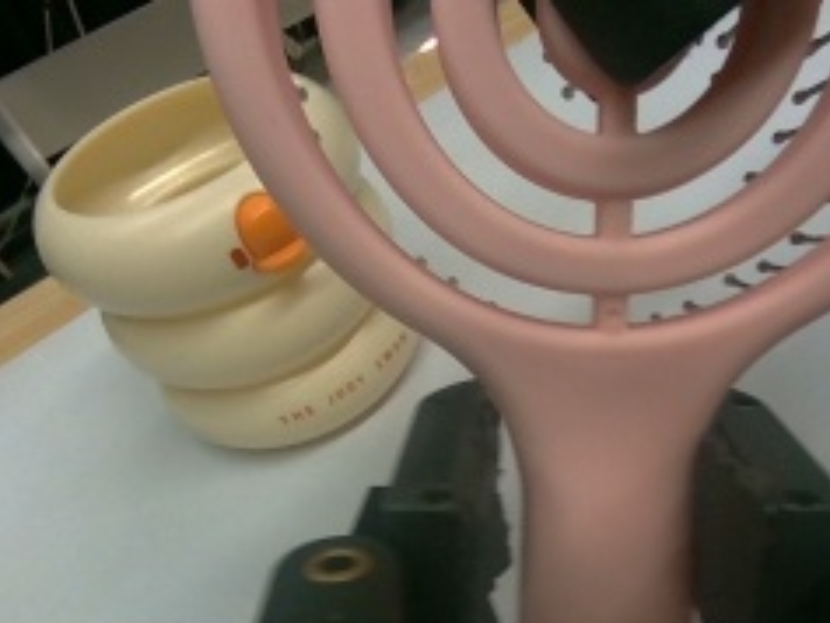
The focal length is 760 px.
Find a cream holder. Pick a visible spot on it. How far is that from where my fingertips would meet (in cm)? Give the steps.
Where the fingertips would meet: pixel (579, 471), depth: about 11.4 cm
Cream holder: pixel (274, 358), depth: about 23.8 cm
Ahead = object depth - fingertip depth = 23.8 - 11.4 = 12.4 cm
Right of the fingertips: about -8.5 cm
Down from the fingertips: about -2.7 cm
Distance = sqrt(ahead^2 + right^2 + down^2) = sqrt(12.4^2 + (-8.5)^2 + (-2.7)^2) = 15.3 cm
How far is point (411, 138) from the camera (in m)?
0.071
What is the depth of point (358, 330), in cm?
25.7
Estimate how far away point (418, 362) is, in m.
0.289
